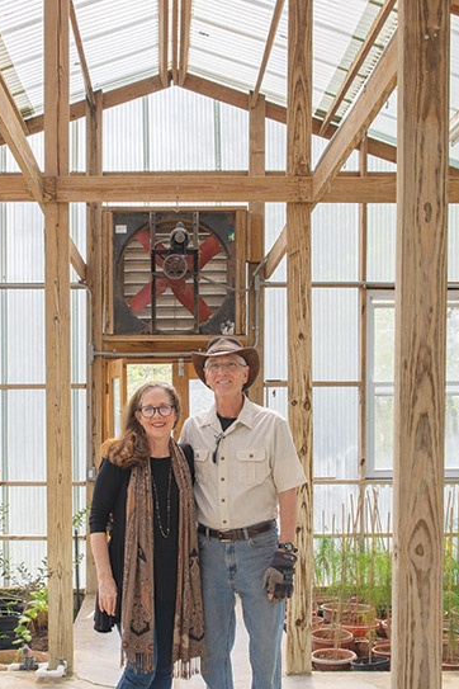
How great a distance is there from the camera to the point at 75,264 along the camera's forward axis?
8065mm

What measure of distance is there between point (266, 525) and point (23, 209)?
663 cm

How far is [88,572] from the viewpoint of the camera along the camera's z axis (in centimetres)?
919

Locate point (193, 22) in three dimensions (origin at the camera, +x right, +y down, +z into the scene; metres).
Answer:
(-0.31, -2.76, 8.64)

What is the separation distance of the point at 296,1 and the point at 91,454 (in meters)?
4.87

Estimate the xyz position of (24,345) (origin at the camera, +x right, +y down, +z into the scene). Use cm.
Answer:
(-196, 1, 958)

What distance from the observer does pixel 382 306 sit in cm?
988

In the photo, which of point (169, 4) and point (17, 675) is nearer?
point (17, 675)

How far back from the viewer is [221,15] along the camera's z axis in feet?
27.3

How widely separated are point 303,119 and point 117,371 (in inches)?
178

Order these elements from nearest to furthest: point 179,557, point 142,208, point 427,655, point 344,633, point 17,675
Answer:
point 427,655 < point 179,557 < point 17,675 < point 344,633 < point 142,208

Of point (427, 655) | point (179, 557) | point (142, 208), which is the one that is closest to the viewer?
point (427, 655)

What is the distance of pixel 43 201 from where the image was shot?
18.2 ft

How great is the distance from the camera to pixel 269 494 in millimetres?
3843

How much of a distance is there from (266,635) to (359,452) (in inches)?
237

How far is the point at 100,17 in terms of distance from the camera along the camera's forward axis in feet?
26.8

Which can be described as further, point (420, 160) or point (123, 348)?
point (123, 348)

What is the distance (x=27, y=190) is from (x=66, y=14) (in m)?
1.13

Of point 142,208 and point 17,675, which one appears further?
point 142,208

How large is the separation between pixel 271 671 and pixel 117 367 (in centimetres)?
603

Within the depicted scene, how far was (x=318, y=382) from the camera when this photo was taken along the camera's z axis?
9748mm

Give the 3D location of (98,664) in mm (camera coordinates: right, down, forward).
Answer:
(-787, 1915, 6014)

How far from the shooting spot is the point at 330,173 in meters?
5.01
